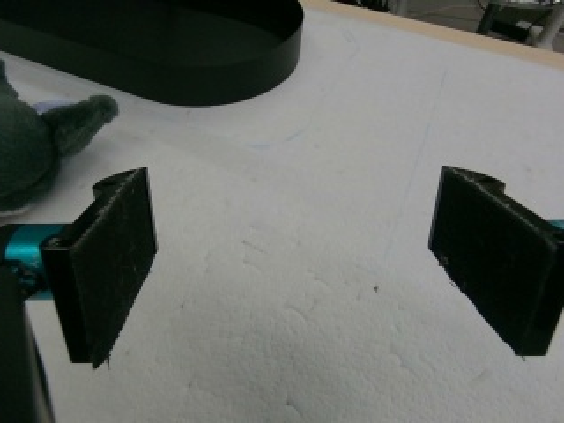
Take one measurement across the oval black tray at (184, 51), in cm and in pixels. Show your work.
True size: about 21.6 cm
Edges: (13, 52), (298, 52)
Apparent size = 298 - 13 = 285 px
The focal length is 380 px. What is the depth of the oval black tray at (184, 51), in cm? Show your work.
Distance = focal length * true size / apparent size = 380 * 21.6 / 285 = 28.8 cm
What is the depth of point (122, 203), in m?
0.090
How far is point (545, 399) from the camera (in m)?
0.143
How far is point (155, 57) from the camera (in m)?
0.295
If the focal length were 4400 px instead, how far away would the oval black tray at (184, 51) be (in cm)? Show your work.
Distance = focal length * true size / apparent size = 4400 * 21.6 / 285 = 333.5 cm
